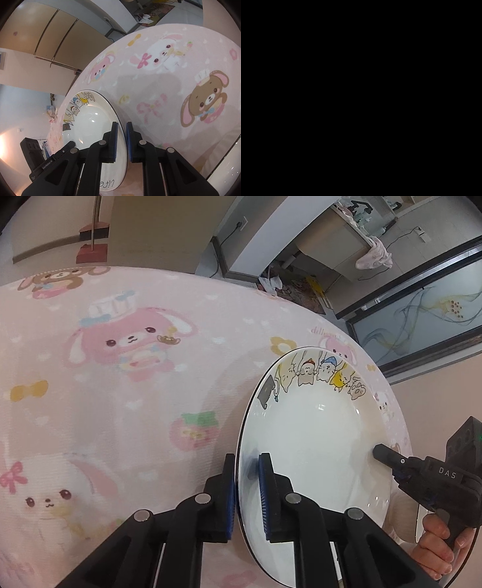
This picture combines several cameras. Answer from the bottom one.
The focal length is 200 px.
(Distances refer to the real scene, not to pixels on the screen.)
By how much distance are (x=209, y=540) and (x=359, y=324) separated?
2222 millimetres

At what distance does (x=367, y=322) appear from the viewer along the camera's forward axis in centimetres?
166.3

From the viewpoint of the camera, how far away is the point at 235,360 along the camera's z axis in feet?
0.502

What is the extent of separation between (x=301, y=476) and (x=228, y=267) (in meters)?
1.346

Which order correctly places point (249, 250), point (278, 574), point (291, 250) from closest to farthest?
point (278, 574)
point (249, 250)
point (291, 250)

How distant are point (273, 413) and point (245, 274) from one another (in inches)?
54.12

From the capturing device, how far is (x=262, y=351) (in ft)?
0.557

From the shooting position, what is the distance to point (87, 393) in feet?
0.312

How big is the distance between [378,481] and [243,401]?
7.15 inches

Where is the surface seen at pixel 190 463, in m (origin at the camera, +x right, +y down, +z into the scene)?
(-0.031, 0.043, 0.114)

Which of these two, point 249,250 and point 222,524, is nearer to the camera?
point 222,524

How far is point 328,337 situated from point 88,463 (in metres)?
0.270

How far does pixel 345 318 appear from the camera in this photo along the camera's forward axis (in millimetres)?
1854

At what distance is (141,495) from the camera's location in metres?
0.094

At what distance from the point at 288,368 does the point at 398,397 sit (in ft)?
1.704

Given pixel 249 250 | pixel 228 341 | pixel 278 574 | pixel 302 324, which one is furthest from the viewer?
pixel 249 250

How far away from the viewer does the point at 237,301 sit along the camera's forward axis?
173 mm

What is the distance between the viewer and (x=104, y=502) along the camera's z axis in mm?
82

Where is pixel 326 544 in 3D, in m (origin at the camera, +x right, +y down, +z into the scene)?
(0.027, 0.048, 0.046)

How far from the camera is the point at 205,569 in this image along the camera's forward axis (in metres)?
0.092

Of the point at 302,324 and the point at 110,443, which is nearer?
the point at 110,443

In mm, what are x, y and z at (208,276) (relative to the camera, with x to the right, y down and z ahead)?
(-215, -753, 1146)
